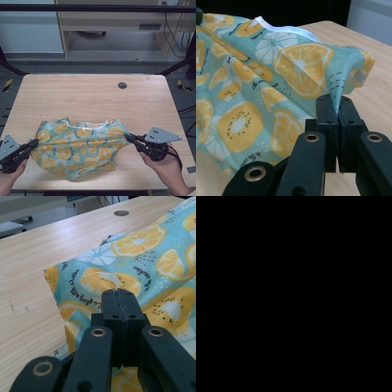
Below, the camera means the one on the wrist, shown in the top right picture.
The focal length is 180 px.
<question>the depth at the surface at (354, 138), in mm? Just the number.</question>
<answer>74</answer>
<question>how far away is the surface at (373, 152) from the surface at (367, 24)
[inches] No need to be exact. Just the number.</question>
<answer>67</answer>
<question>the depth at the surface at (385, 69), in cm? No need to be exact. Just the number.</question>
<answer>42</answer>
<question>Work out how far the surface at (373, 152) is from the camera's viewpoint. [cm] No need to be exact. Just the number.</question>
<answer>6</answer>
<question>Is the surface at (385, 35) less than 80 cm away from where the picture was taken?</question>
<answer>no</answer>
